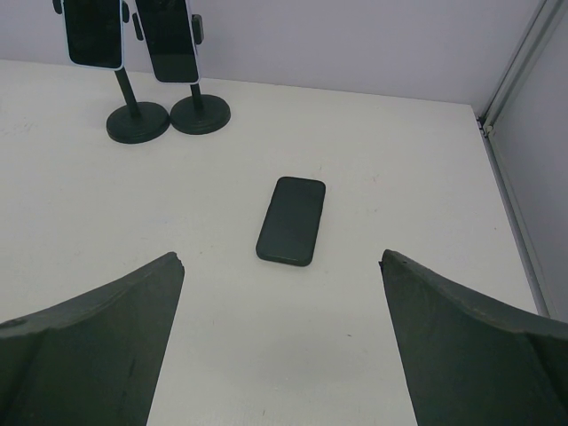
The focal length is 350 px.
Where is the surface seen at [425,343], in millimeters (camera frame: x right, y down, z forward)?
(43, 38, 104)

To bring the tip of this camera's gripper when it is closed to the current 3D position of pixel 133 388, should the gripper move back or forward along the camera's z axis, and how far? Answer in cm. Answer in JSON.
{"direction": "back", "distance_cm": 4.7}

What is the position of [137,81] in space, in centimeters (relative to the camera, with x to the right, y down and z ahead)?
(-32.0, -29.5, 74.3)

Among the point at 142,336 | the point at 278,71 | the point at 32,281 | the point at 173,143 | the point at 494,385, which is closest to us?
the point at 494,385

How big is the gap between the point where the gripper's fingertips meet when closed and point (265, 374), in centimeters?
25.9

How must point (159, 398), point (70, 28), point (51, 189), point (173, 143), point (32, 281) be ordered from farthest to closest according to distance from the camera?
point (173, 143) → point (51, 189) → point (70, 28) → point (32, 281) → point (159, 398)

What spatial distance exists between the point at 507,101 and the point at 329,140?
1.168ft

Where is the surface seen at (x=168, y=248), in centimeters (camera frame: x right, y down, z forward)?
(-15.7, 4.1, 46.3)

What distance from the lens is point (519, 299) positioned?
1.368 feet

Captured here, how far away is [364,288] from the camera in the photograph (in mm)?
427

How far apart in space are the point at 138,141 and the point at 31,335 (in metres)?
0.600

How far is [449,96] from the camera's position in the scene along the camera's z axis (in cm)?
69.2

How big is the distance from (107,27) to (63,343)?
1.819 feet

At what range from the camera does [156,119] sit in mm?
626

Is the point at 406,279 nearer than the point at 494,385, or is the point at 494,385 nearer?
the point at 494,385

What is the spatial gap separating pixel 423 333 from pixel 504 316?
0.031 metres

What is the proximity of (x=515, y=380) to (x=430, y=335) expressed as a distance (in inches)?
1.45

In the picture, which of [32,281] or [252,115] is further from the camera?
[252,115]

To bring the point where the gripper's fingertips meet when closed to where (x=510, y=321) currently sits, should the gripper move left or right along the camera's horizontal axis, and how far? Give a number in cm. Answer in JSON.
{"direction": "right", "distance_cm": 5.0}

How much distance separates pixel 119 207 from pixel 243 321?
26.4 cm

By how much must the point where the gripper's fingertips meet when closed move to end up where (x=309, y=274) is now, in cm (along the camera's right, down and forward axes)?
(3.2, 5.4, 29.0)

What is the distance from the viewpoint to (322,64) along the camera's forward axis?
688mm

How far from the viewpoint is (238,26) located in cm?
66.0

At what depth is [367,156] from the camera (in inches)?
23.09

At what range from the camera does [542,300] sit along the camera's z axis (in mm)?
446

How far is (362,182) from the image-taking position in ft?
1.793

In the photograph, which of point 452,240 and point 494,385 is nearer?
point 494,385
